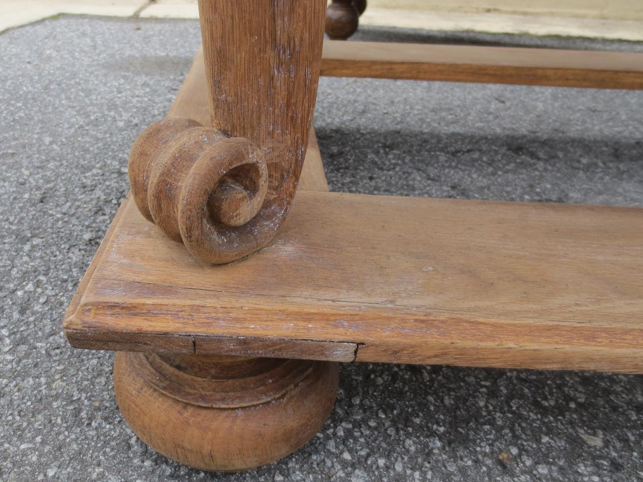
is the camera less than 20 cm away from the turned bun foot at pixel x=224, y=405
No
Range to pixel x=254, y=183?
The camera sees pixel x=254, y=183 at a depth of 38.1 cm.
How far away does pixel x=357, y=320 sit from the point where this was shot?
Measured from the camera, pixel x=357, y=320 is 37.4 cm away.
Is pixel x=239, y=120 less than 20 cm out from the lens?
No
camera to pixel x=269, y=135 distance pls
Relative to the camera, pixel x=269, y=135 sits at a depth of 38.9 cm.
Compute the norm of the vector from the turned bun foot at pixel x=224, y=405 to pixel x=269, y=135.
Going straight from the turned bun foot at pixel x=224, y=405 to pixel x=269, y=135 covers 12.8 cm.
